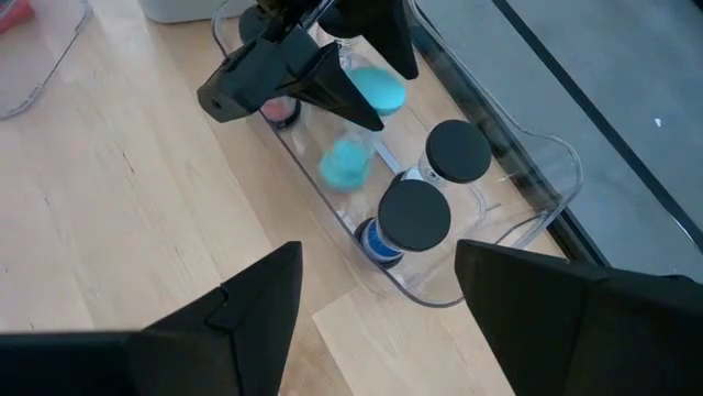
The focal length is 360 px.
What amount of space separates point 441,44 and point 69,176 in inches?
14.72

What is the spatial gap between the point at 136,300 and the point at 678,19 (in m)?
2.688

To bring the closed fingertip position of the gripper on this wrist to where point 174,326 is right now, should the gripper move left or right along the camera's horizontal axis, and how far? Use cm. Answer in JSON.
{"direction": "left", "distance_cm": 3.9}

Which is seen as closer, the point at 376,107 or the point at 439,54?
the point at 376,107

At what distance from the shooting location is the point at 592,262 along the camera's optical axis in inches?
13.10

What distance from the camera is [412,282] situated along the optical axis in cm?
31.5

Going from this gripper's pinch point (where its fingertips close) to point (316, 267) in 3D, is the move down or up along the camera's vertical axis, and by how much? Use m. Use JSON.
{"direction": "down", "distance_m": 0.042}

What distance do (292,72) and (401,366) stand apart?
239mm

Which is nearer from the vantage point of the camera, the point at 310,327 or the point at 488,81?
the point at 310,327

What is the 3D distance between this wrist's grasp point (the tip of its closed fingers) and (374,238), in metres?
0.181

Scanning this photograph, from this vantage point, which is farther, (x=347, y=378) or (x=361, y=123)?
(x=347, y=378)

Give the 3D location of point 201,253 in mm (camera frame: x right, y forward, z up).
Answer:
(-122, 292, -47)

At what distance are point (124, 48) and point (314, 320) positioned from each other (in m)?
0.311

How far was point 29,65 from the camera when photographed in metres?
0.318

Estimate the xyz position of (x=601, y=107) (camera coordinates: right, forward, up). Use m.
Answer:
(1.128, 1.591, 0.401)

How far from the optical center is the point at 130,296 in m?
0.273

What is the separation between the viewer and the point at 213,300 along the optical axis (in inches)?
2.66

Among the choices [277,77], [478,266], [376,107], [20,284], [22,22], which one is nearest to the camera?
[478,266]

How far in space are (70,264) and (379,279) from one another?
24.5cm

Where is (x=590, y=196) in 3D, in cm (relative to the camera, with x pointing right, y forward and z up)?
(96.3, 142.3, 0.1)

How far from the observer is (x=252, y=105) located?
17.0cm

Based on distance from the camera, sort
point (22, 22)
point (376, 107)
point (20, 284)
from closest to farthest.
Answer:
point (376, 107) < point (20, 284) < point (22, 22)

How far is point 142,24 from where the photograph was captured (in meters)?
0.352

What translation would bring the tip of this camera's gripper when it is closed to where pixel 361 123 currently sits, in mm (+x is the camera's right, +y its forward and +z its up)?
(-3, 132, 68)

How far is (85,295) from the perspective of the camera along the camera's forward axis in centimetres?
26.8

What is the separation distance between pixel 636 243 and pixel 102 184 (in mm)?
1726

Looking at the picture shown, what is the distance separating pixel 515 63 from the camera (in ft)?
5.231
